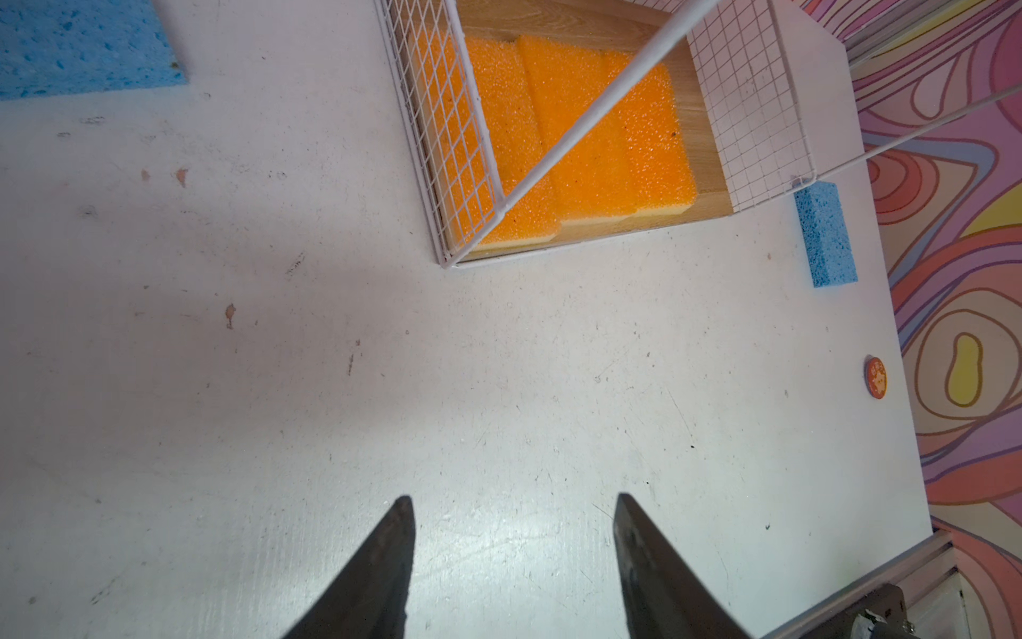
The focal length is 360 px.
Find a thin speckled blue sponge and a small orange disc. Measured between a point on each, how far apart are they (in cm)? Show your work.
Thin speckled blue sponge: at (825, 234), depth ≈ 42.4 cm
Small orange disc: at (874, 367), depth ≈ 45.6 cm
Gap in the image plane ≈ 17.8 cm
Depth gap = 45.6 − 42.4 = 3.2 cm
Distance = √(gap in the image plane² + depth gap²) = √(17.8² + 3.2²) = 18.1 cm
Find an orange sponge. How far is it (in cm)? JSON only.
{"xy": [658, 163], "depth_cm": 27.2}
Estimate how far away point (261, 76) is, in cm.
18.7
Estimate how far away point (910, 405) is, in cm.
54.8
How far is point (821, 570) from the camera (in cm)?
35.1
